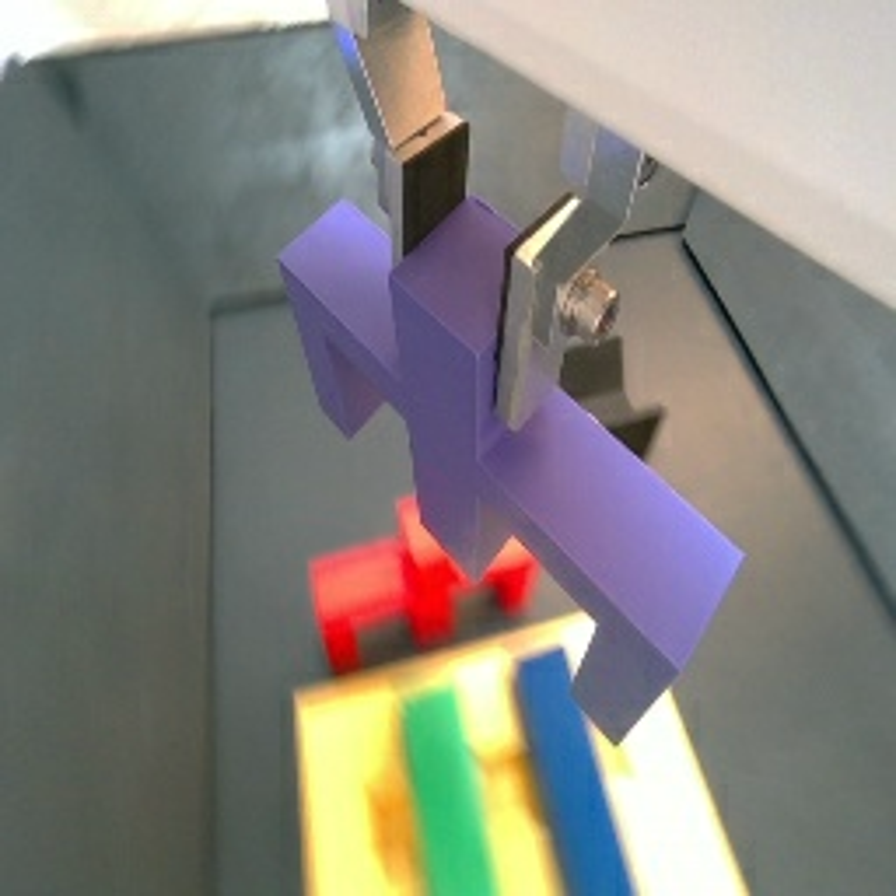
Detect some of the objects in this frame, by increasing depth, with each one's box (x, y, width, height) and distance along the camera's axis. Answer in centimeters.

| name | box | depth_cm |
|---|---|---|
| blue block | [514, 648, 120, 248] | 29.7 |
| green block | [402, 690, 95, 206] | 30.4 |
| yellow wooden board | [294, 616, 452, 280] | 32.1 |
| red plastic block | [396, 497, 143, 147] | 36.1 |
| red plastic block | [308, 539, 98, 133] | 36.6 |

